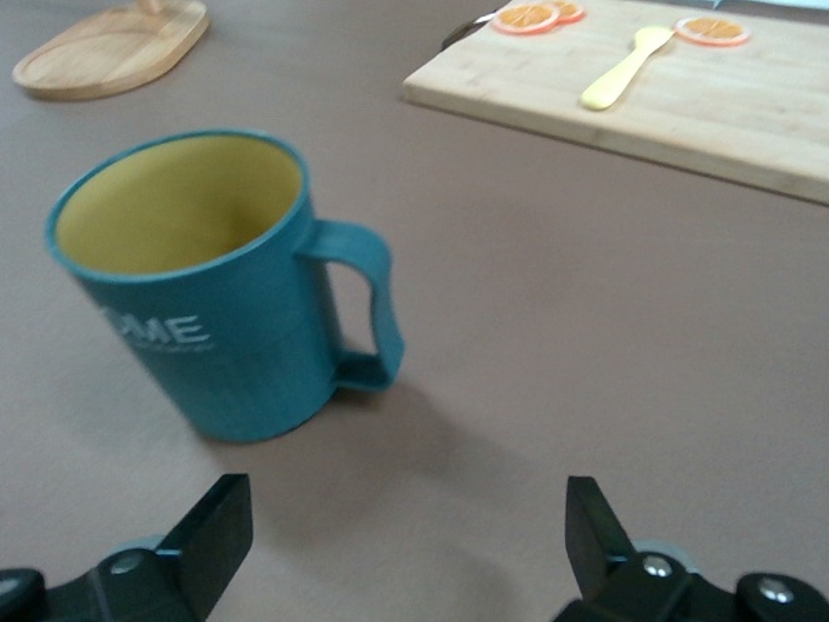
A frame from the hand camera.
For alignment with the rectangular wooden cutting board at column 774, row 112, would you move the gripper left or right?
right
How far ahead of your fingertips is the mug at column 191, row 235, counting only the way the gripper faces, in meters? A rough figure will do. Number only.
0.07
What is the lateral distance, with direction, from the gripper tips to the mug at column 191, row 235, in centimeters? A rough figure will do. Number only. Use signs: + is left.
+10
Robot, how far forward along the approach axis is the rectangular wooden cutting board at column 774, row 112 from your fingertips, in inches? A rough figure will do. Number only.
8
